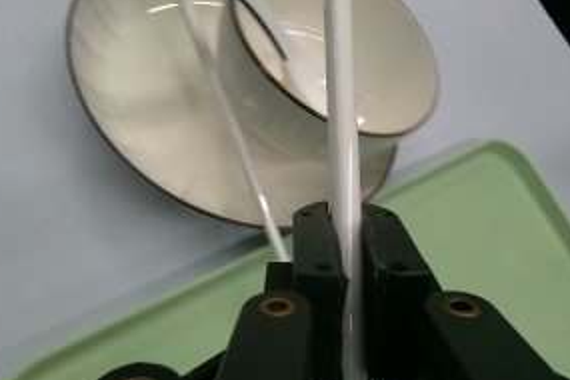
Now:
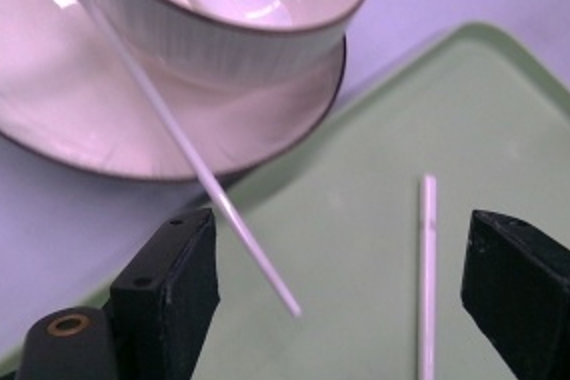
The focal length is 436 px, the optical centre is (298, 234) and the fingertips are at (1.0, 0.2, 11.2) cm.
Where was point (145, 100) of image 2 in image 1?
[232, 149]
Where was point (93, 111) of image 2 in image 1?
[183, 145]
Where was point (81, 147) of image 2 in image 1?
[170, 175]
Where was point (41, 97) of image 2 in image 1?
[146, 124]
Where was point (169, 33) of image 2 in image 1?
[275, 110]
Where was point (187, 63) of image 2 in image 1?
[278, 132]
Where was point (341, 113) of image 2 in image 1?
[381, 193]
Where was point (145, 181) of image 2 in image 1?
[214, 216]
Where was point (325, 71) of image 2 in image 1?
[377, 159]
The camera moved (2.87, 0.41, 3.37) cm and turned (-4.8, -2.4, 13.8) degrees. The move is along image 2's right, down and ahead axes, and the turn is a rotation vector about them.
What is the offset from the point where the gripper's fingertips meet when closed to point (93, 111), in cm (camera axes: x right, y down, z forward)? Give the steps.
Same point in image 1: (183, 145)
Lens distortion: small
With the camera's turn undone = (183, 145) rotated by (4.8, 2.4, -13.8) degrees = (178, 136)
Shift in x = 178 - 93 = 85 px
Pixels from centre = 178 - 298 = -120 px
Depth = (focal length · move right - pixels from centre · move ahead) / shift = (436 · 2.87 - (-120) · 3.37) / 85 = (1251.32 - (-404.4)) / 85 = 1655.72 / 85 = 19.5 cm
Right of the camera = (x - centre x) · depth / focal length = (93 - 298) · 19.5 / 436 = -9.2 cm
Down from the camera = (y - centre y) · depth / focal length = (111 - 234) · 19.5 / 436 = -5.5 cm
Offset = (right, down, depth) - fingertips = (-9.2, -5.5, 19.5) - (1.0, 0.2, 11.2) = (-10.2, -5.7, 8.3) cm
Between the fingers? no
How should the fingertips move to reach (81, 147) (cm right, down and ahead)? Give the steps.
Same point in image 1: (170, 175)
Lens distortion: small
With the camera's turn undone = (170, 175) rotated by (4.8, 2.4, -13.8) degrees = (173, 169)
Shift in x = 173 - 81 = 92 px
Pixels from centre = 173 - 298 = -125 px
Depth = (focal length · move right - pixels from centre · move ahead) / shift = (436 · 2.87 - (-125) · 3.37) / 92 = (1251.32 - (-421.25)) / 92 = 1672.57 / 92 = 18.2 cm
Right of the camera = (x - centre x) · depth / focal length = (81 - 298) · 18.2 / 436 = -9.1 cm
Down from the camera = (y - centre y) · depth / focal length = (147 - 234) · 18.2 / 436 = -3.6 cm
Offset = (right, down, depth) - fingertips = (-9.1, -3.6, 18.2) - (1.0, 0.2, 11.2) = (-10.1, -3.8, 7.0) cm
Between the fingers? no
